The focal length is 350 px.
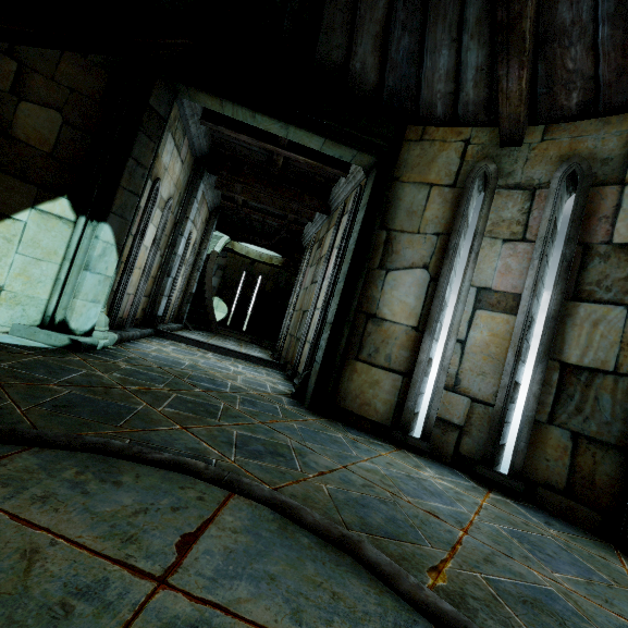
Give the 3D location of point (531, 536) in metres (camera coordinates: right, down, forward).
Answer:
(1.62, 1.65, 2.71)

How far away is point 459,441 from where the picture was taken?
400 cm

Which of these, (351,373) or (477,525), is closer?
(477,525)

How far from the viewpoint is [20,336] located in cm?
382

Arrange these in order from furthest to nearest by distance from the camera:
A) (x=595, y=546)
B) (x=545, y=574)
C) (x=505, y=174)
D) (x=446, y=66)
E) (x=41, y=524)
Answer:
(x=505, y=174), (x=446, y=66), (x=595, y=546), (x=545, y=574), (x=41, y=524)

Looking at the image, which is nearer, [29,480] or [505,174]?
[29,480]

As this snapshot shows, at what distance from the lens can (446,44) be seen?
3.50 meters

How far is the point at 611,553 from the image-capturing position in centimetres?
287

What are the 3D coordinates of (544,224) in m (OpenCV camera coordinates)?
(2.56, -1.00, 3.96)

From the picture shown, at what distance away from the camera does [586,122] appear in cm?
398

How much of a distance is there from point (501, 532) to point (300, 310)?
628 centimetres

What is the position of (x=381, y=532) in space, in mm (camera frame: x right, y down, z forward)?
(380, 1243, 2032)

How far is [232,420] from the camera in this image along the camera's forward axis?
10.6 feet

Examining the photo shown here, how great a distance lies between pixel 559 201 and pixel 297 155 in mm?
4260

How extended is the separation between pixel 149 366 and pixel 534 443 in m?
4.42

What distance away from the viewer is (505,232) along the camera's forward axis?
419 centimetres

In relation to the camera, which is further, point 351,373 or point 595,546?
point 351,373

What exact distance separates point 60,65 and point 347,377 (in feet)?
16.2

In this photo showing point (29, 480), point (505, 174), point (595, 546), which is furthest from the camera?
point (505, 174)

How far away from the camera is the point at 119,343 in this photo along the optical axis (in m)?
5.25

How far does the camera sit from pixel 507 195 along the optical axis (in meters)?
4.26

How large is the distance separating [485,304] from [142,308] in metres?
6.06

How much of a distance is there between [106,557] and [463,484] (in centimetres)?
323
